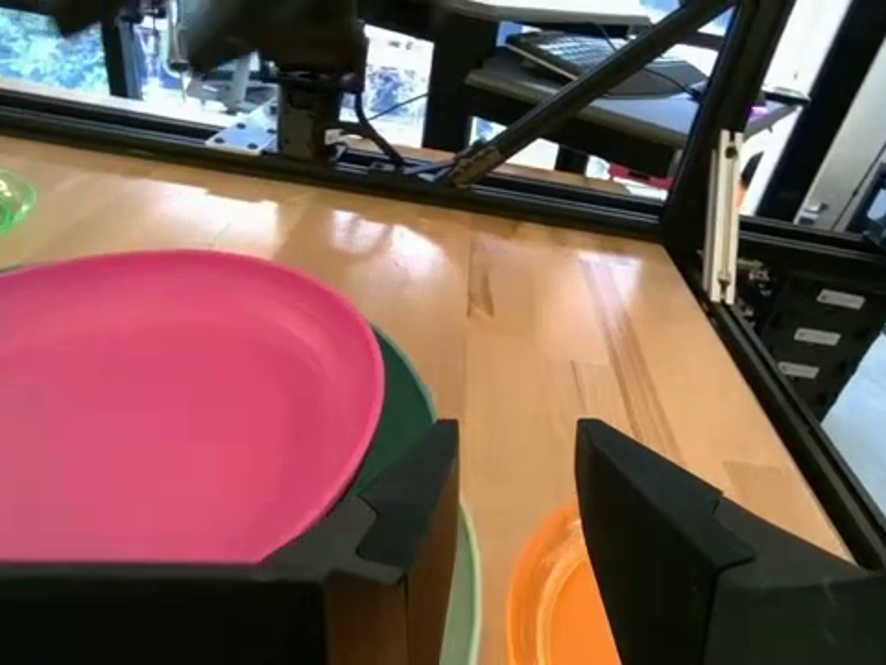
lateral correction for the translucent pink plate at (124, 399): left by 14.1cm
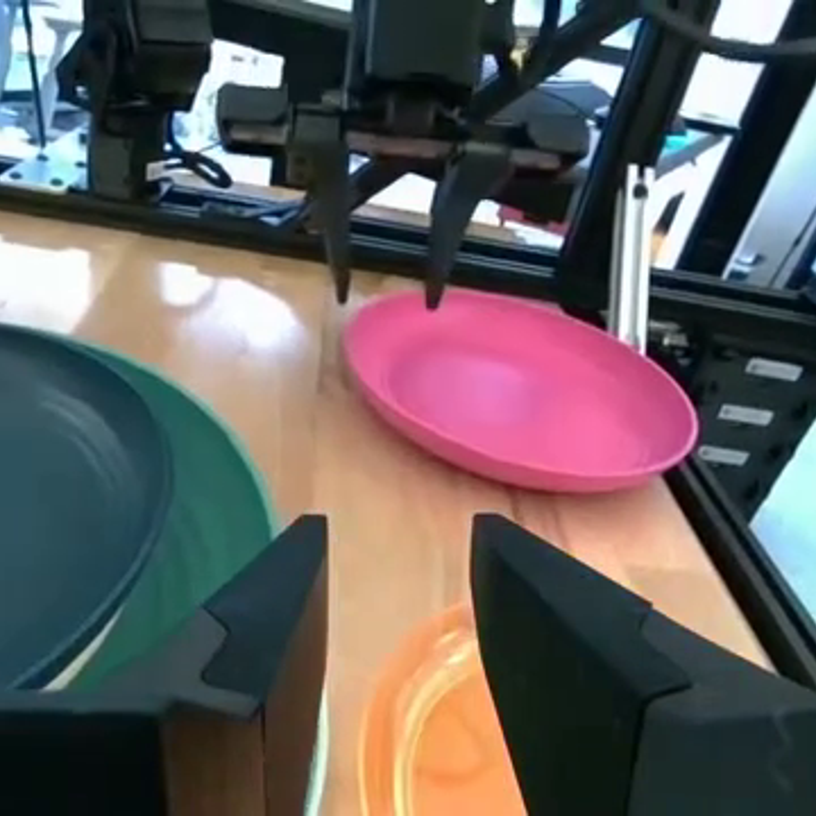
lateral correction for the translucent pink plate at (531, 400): right by 11.0cm
